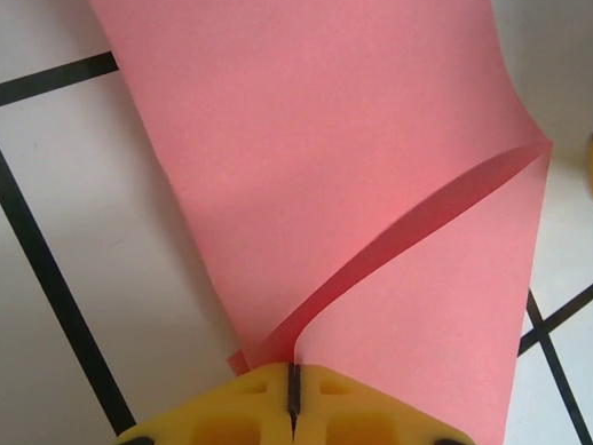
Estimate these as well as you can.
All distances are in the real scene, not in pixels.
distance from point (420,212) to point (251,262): 4 cm
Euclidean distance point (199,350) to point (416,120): 7 cm
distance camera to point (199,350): 9 cm
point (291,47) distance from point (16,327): 8 cm
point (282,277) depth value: 9 cm
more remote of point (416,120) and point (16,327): point (416,120)
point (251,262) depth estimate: 9 cm
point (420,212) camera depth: 11 cm
